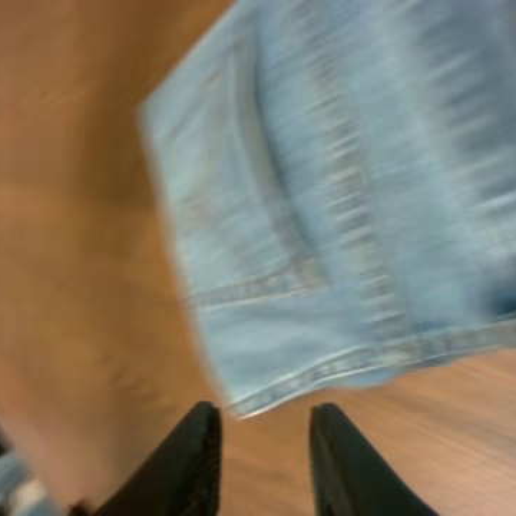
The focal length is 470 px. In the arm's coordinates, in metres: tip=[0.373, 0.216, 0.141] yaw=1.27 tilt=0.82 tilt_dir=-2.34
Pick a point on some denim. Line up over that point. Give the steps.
Denim: at (429, 166)
Where the gripper would land: (464, 331)
Error right in the picture ≈ -0.009 m
Error up in the picture ≈ 0.061 m
Picture right, in the arm's axes = (cos(yaw), sin(yaw)) = (cos(1.27), sin(1.27)) = (0.296, 0.955)
Picture up, in the arm's axes = (-sin(yaw), cos(yaw)) = (-0.955, 0.296)
Move = error right × picture right + error up × picture up = -0.009 × (0.296, 0.955) + 0.061 × (-0.955, 0.296) = (-0.061, 0.009) m
Target = tip + move = (0.373, 0.216) + (-0.061, 0.009) = (0.312, 0.225) m
Distance to move = √((-0.061)² + 0.009²) = 0.062 m
Lined up before moving (within 0.02 m)? 0.062 ≥ 0.02, so no
